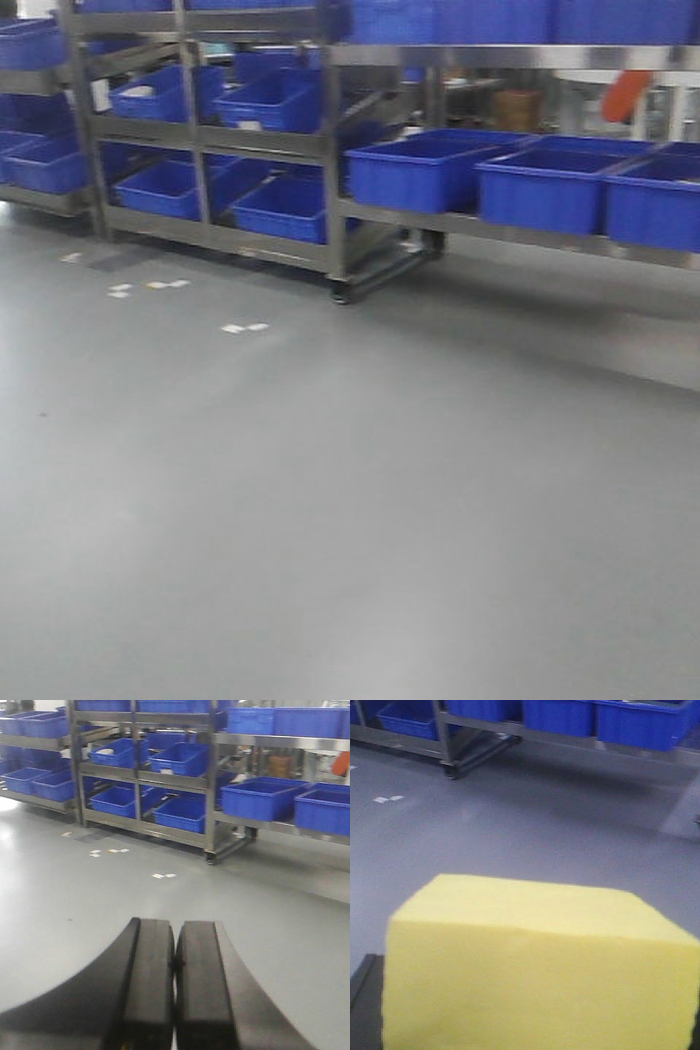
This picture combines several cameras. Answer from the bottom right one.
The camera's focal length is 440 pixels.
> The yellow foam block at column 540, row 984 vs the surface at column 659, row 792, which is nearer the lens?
The yellow foam block at column 540, row 984, I think.
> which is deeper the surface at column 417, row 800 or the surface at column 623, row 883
The surface at column 417, row 800, by depth.
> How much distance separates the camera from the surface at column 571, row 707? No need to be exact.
Estimated at 6 feet.
